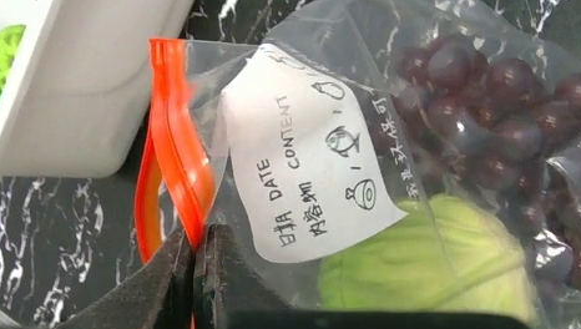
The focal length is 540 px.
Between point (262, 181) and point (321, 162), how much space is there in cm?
1.9

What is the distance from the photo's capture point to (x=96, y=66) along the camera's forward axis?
1.288 ft

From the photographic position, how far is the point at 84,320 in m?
0.080

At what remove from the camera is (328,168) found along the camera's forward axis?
162mm

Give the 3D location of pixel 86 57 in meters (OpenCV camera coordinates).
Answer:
(-0.149, -0.078, 0.382)

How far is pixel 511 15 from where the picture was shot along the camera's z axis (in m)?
0.323

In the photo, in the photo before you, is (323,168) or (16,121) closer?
(323,168)

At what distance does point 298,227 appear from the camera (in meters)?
0.156

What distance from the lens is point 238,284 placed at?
97 mm

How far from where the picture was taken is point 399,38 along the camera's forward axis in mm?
341

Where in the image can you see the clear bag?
[347, 31]

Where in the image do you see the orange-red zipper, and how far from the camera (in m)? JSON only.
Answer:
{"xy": [172, 137], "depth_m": 0.138}

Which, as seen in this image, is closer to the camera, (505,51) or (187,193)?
(187,193)

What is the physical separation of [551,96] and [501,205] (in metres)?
0.066

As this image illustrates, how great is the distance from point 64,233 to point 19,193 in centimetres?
10.1

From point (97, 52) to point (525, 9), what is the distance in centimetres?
28.2

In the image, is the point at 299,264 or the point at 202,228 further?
the point at 299,264

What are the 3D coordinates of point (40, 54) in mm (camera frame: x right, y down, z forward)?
(-165, -73, 341)

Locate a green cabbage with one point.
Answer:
[434,262]

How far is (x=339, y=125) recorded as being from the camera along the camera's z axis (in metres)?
0.167
